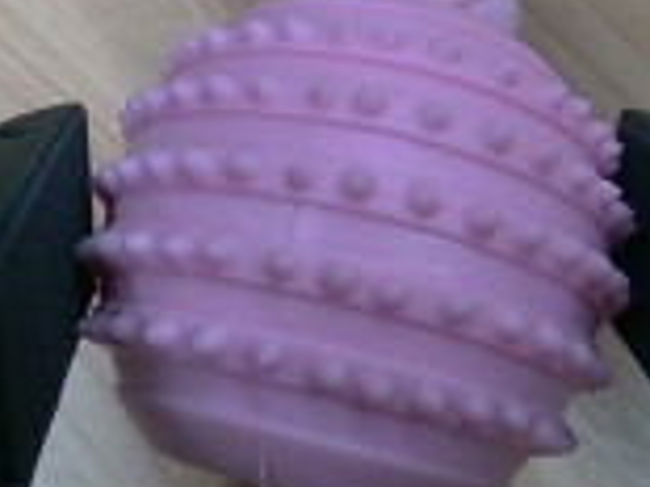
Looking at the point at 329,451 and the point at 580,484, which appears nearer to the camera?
the point at 329,451

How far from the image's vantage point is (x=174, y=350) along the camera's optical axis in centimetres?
8.0

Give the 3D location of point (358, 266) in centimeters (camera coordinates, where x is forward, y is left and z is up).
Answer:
(7.7, -0.3, -0.2)

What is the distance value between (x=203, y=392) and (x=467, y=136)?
3.2cm

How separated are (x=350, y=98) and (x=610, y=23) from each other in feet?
0.316

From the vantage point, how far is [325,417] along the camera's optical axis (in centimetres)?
7.9

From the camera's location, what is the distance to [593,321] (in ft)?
0.299

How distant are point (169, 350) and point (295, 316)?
1.2 centimetres

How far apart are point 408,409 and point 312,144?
2.4 cm

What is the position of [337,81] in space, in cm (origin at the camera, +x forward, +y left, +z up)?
(8.1, -0.1, 1.5)

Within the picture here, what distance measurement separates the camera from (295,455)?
0.079 metres

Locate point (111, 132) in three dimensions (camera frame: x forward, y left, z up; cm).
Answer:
(15.5, 3.7, 1.9)

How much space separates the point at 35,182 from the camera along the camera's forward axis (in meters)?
0.083

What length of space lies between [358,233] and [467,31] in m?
0.023

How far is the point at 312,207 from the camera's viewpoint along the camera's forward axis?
79 mm

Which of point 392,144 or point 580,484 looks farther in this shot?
point 580,484

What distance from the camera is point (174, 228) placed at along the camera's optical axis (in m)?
0.083

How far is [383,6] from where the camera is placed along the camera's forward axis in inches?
3.38

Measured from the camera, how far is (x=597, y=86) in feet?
0.517

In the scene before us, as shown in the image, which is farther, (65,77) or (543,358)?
(65,77)

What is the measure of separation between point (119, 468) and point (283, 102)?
8.2 centimetres
